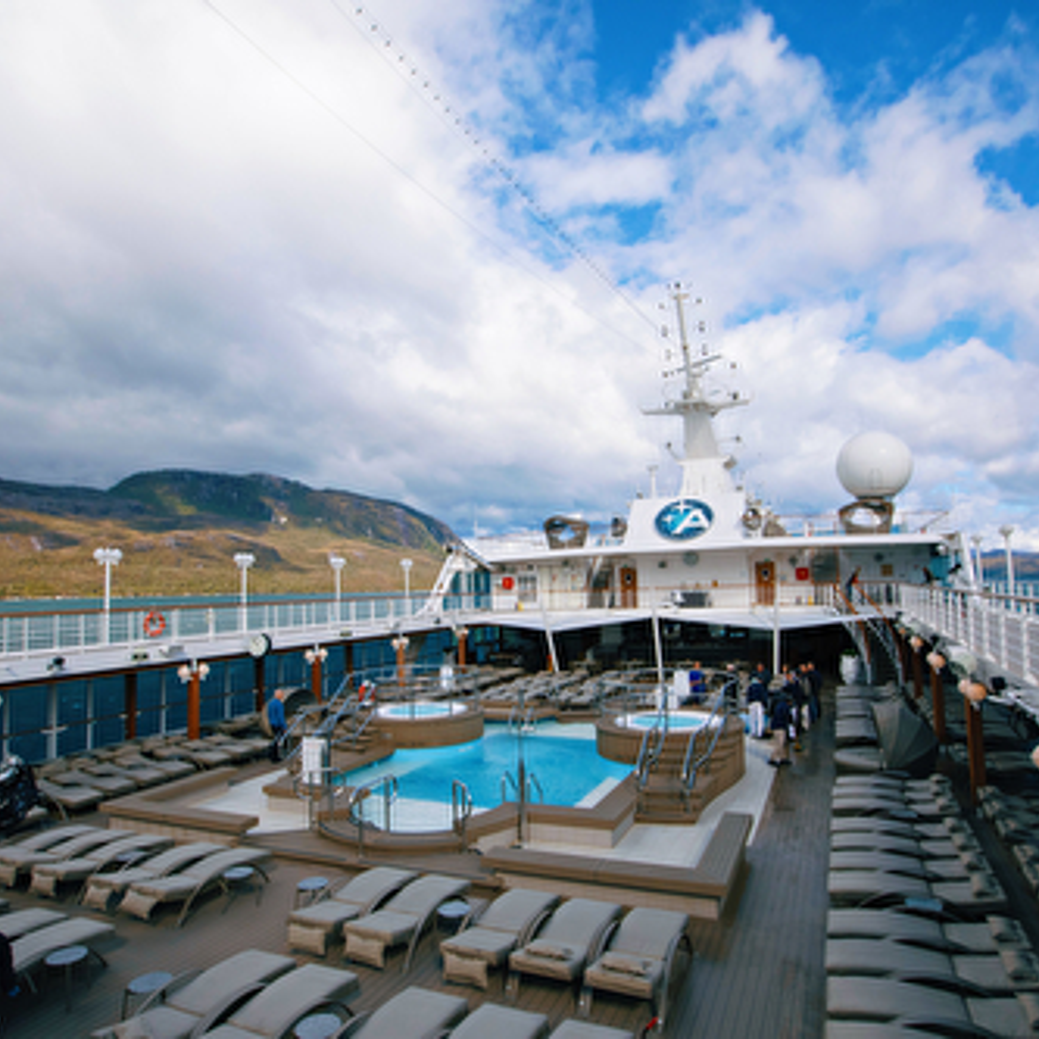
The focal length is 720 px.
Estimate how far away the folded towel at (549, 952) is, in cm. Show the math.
Edge pixels: (526, 945), (572, 956)
Physical size ≈ 34.7 cm
Size in the image = sqrt((572 - 526)^2 + (956 - 945)^2) = 47 px
Distance = focal length * physical size / size in the image = 720 * 34.7 / 47 = 531.6 cm
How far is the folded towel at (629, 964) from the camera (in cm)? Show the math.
Edge pixels: (601, 957), (657, 969)
Physical size ≈ 39.9 cm
Size in the image = sqrt((657 - 601)^2 + (969 - 957)^2) = 57 px
Distance = focal length * physical size / size in the image = 720 * 39.9 / 57 = 504.0 cm
